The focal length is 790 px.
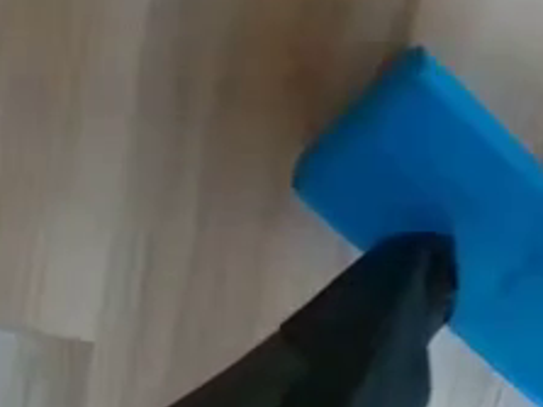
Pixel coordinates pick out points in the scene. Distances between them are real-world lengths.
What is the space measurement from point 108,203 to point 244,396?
47 millimetres

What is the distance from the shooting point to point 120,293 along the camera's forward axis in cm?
11.2

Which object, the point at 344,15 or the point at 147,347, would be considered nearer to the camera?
the point at 344,15

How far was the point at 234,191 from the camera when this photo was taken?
0.105 meters

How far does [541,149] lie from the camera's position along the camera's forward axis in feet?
0.328

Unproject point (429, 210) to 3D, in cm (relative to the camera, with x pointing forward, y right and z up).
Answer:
(9.3, 1.9, -0.1)

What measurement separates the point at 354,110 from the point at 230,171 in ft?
0.061

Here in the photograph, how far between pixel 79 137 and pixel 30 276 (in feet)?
0.067

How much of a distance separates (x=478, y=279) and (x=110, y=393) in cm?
5.4

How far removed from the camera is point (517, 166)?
0.090 metres

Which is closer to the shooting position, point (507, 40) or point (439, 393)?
point (507, 40)

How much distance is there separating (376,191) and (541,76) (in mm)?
26

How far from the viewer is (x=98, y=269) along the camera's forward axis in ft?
0.364

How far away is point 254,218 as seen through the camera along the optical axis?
107 millimetres

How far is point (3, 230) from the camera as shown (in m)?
0.110

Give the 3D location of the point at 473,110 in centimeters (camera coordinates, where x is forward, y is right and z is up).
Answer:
(8.9, 2.4, 1.1)

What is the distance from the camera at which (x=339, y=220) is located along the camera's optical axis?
0.096m

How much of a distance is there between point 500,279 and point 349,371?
3.4 centimetres

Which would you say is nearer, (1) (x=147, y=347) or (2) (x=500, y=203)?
(2) (x=500, y=203)

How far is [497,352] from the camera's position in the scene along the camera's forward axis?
3.89 inches

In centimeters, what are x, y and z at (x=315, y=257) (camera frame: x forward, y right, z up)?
(10.8, 0.6, -0.7)
